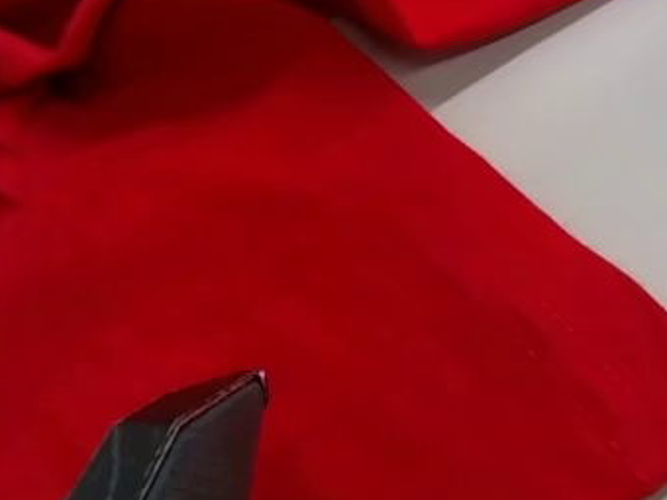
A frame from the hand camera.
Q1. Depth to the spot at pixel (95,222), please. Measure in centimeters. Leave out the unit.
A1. 14.1

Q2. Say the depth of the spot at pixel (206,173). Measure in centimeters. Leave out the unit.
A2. 14.2

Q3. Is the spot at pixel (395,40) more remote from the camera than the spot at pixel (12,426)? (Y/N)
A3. Y

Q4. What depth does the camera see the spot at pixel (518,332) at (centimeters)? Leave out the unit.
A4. 11.2

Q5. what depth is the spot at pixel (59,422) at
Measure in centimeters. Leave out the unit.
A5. 11.6

